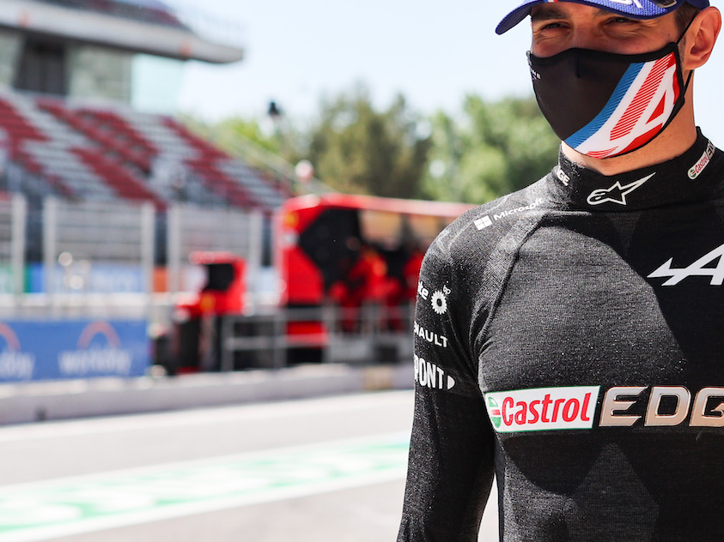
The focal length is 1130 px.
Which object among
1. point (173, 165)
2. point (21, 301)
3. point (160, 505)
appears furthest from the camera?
point (173, 165)

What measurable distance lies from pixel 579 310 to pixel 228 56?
129ft

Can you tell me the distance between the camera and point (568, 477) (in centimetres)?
167

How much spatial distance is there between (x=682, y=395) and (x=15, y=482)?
8.78m

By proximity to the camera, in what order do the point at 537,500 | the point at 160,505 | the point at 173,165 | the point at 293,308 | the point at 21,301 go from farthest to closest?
the point at 173,165 → the point at 293,308 → the point at 21,301 → the point at 160,505 → the point at 537,500

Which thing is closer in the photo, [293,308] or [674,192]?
[674,192]

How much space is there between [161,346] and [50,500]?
788 cm

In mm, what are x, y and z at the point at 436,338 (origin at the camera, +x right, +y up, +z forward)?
(125, -113, 1896)

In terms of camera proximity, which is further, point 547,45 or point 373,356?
point 373,356

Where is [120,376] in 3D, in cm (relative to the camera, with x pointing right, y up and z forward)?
(-324, -142, 1523)

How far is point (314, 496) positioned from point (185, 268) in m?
10.9

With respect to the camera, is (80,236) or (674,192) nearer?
(674,192)

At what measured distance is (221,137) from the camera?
128ft

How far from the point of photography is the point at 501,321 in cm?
177

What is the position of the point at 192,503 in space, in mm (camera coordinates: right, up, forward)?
(-1269, -1748, 8531)

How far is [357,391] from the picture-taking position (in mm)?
18411

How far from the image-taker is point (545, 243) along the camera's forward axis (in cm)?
179

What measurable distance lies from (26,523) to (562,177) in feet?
22.7

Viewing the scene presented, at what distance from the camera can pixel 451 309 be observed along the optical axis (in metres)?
1.87

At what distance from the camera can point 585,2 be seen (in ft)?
5.42

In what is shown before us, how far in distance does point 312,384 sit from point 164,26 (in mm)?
23658

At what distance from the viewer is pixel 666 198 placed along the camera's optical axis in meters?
1.72

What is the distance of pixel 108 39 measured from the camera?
36.7 metres
